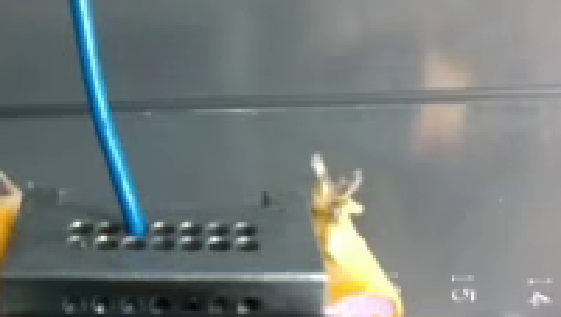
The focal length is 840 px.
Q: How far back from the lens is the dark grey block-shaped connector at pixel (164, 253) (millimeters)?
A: 112 mm from the camera.
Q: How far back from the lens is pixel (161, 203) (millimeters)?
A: 262 mm from the camera.
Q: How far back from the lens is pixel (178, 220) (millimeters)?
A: 121 mm from the camera.
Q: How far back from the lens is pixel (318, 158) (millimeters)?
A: 248 mm from the camera.
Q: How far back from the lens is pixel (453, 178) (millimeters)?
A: 242 mm from the camera.
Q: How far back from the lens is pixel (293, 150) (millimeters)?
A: 249 mm from the camera.
